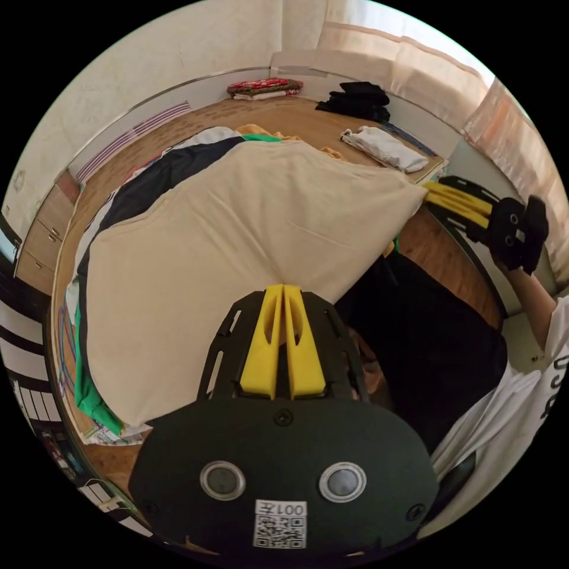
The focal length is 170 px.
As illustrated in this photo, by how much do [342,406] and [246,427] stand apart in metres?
0.03

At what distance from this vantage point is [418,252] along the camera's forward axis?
3.136 ft

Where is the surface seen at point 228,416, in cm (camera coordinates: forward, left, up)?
(4.5, 2.0, -4.3)

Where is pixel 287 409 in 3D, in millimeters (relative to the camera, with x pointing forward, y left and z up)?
(48, 0, -41)

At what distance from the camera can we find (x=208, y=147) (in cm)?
28.5

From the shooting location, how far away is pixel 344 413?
0.151 feet

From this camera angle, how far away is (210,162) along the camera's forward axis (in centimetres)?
27.7

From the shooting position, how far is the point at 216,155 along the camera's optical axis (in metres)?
0.28

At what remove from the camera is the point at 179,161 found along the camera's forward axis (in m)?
0.28

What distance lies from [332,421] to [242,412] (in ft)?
0.10

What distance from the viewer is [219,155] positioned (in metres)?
0.28

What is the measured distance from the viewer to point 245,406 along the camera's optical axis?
0.05 m

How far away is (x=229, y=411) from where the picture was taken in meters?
0.05

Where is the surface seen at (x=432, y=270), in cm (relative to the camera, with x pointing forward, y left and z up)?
(90.4, -102.4, 13.3)
